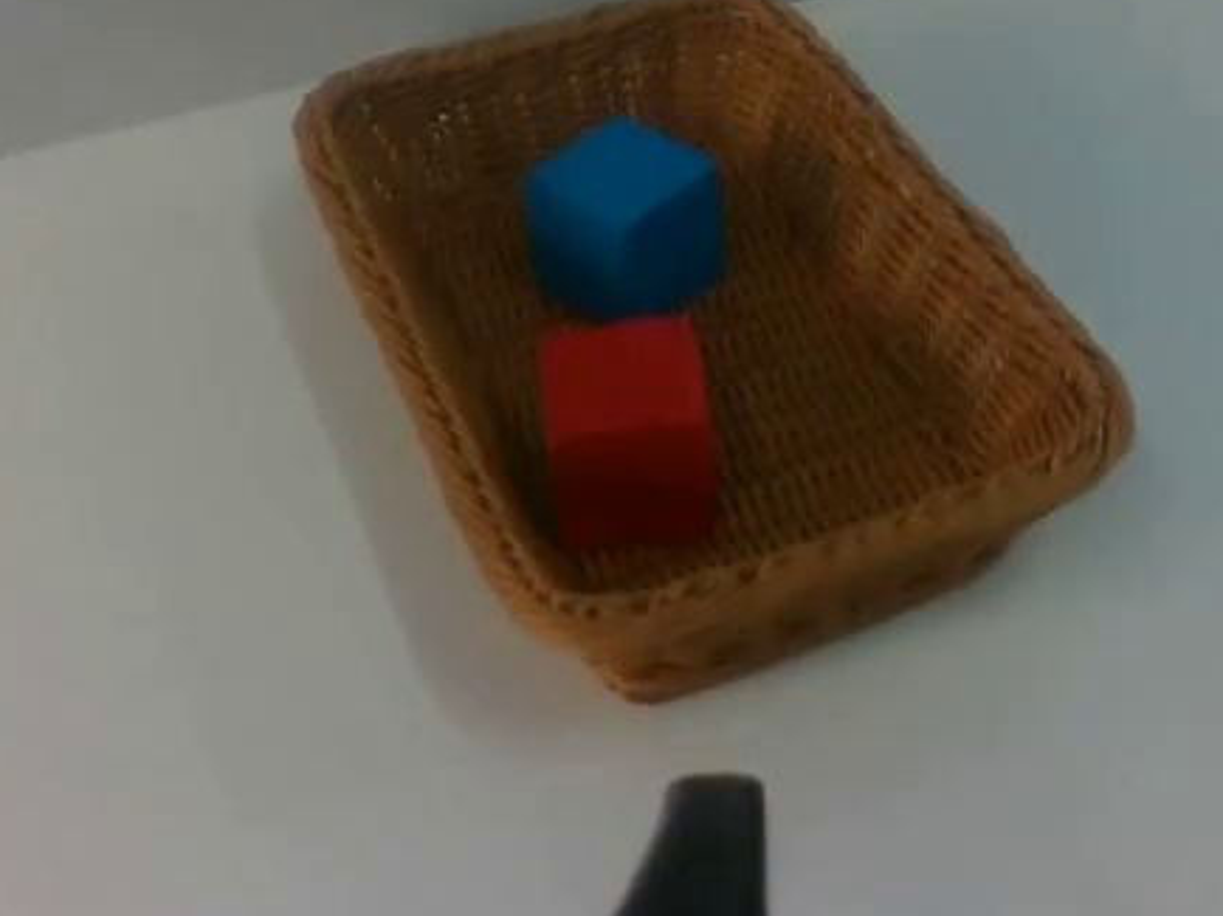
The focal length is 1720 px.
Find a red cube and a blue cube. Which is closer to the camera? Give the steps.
Red cube: at (626, 415), depth ≈ 51.1 cm
Blue cube: at (626, 204), depth ≈ 58.4 cm
Compare the depths: 51.1 < 58.4
Closer to the camera: red cube
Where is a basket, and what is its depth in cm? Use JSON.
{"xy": [914, 401], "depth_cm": 58.5}
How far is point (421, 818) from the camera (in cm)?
48.9
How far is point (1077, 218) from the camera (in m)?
0.674
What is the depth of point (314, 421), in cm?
60.4
